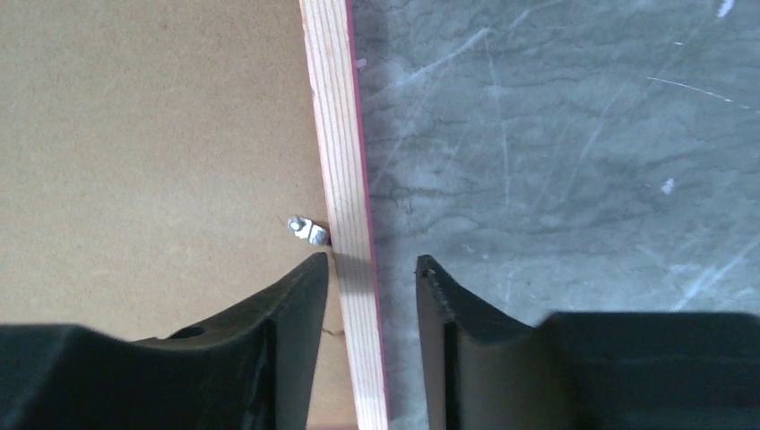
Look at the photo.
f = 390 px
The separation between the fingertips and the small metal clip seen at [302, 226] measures 1.2 inches.
